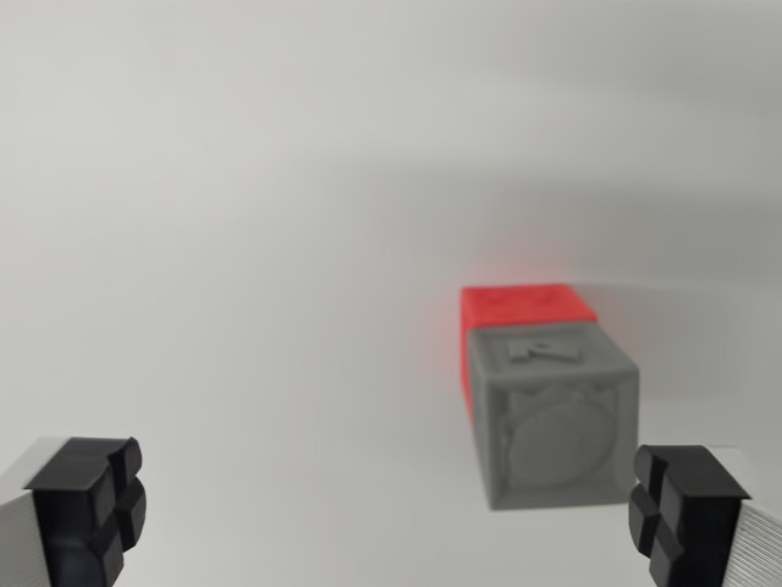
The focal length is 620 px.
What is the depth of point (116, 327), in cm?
32.0
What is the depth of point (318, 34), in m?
0.281
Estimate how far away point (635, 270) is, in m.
0.311
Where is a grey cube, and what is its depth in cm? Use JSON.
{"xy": [555, 385], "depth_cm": 21.9}
